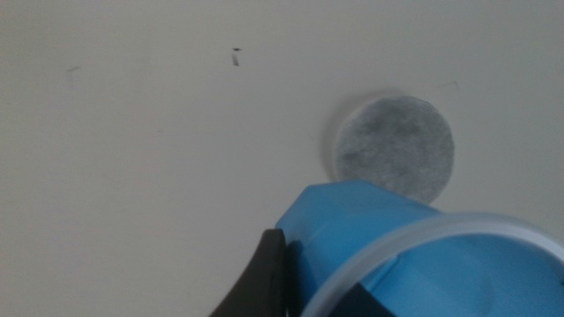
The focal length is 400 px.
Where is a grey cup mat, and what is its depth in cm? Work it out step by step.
Position in the image: (396, 147)
Edges: (340, 129), (453, 159)
Apparent span = sqrt((453 - 340)^2 + (159 - 129)^2) = 117 px
True span: about 8.7 cm
Depth = focal length * true span / apparent span = 400 * 8.7 / 117 = 29.7 cm
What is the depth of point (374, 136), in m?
0.291
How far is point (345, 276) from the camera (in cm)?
8.8
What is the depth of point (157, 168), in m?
0.282
